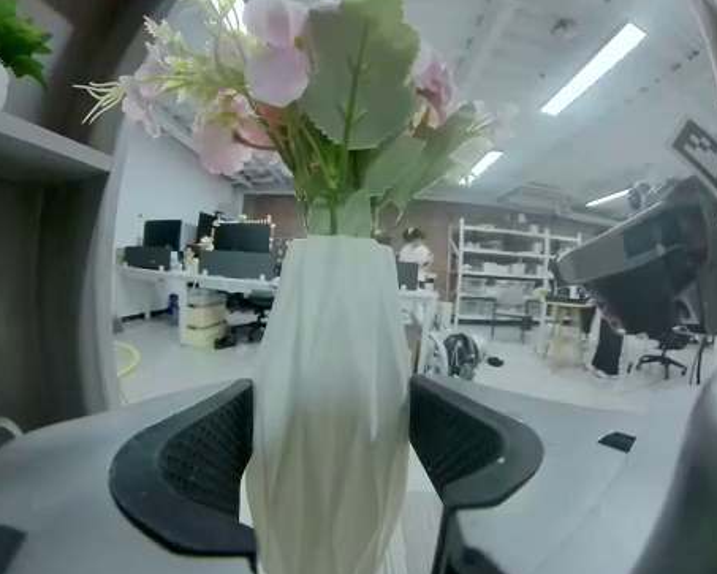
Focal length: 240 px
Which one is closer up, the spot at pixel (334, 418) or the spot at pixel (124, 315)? The spot at pixel (334, 418)
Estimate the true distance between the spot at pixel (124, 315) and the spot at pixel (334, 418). 372.7 cm
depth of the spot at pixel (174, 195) 280.7 cm
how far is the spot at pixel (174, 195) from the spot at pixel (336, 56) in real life 409.5 cm
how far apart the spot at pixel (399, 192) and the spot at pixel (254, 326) 310.6 cm
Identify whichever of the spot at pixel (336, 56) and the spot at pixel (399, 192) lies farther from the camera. The spot at pixel (399, 192)
